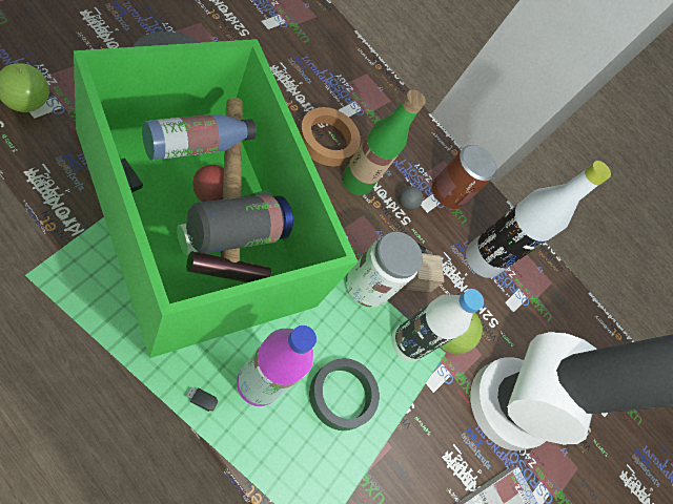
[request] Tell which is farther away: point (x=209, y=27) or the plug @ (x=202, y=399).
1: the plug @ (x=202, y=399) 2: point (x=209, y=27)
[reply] 2
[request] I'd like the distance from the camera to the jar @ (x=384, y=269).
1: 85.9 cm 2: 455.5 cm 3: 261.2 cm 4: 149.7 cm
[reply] 1
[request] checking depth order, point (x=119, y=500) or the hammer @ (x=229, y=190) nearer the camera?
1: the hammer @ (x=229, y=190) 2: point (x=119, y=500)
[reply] 1
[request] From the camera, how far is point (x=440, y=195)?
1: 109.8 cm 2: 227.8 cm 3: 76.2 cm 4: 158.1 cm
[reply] 1
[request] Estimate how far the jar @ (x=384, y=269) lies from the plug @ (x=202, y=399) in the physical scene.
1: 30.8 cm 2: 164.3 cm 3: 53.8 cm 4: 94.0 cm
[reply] 1
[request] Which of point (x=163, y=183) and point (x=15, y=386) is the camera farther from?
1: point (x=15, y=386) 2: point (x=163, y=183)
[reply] 1
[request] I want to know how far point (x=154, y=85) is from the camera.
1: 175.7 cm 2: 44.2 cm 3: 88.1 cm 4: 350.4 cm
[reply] 3
